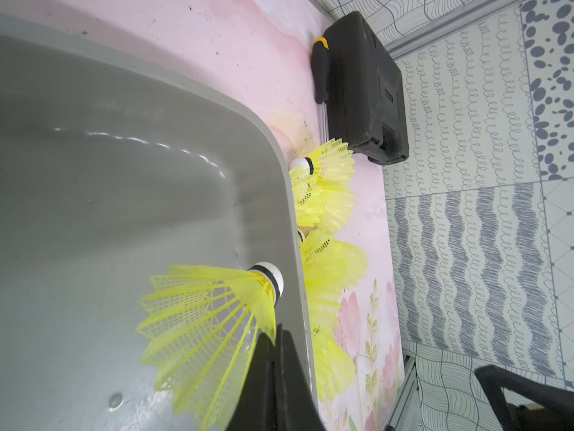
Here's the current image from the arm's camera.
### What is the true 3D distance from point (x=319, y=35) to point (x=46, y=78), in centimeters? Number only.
39.9

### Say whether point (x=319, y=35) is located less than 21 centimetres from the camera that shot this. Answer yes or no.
no

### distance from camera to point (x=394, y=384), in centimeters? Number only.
53.6

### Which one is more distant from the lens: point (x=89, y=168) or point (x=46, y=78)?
point (x=89, y=168)

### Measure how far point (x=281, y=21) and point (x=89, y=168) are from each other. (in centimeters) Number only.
29.5

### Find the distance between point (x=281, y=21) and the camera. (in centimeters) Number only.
31.3

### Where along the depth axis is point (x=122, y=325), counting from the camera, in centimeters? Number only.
15.2

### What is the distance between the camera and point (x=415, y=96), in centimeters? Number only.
59.6

